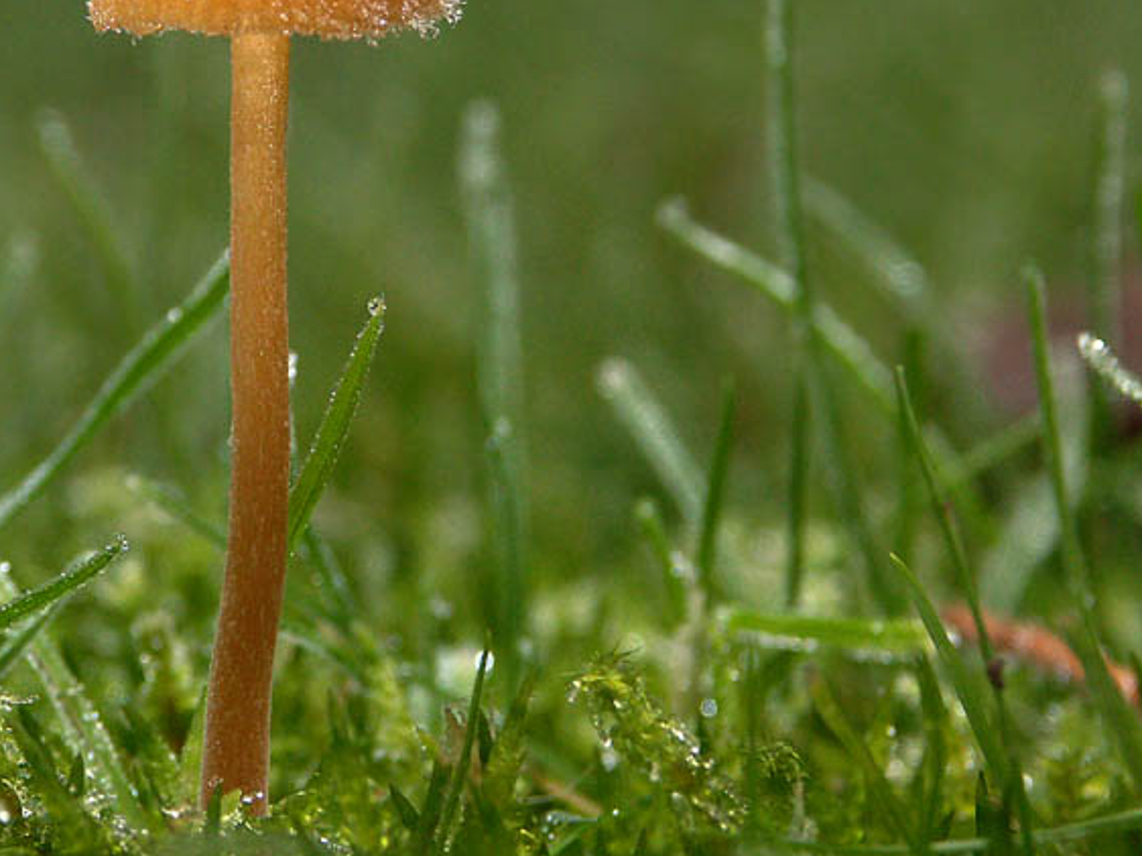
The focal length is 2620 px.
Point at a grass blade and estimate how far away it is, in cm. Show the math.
Location: (498, 364)
Edges: (482, 100), (515, 682)
Size in the image = sqrt((515 - 482)^2 + (682 - 100)^2) = 583 px
Physical size ≈ 2.8 cm
Depth = focal length * physical size / size in the image = 2620 * 2.8 / 583 = 12.6 cm
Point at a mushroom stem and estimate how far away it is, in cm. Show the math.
Location: (250, 434)
Edges: (244, 800), (263, 31)
Size in the image = sqrt((263 - 244)^2 + (800 - 31)^2) = 769 px
Physical size ≈ 2.7 cm
Depth = focal length * physical size / size in the image = 2620 * 2.7 / 769 = 9.2 cm
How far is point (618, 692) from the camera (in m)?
0.10
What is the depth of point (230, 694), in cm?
9.2
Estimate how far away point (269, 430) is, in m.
0.09
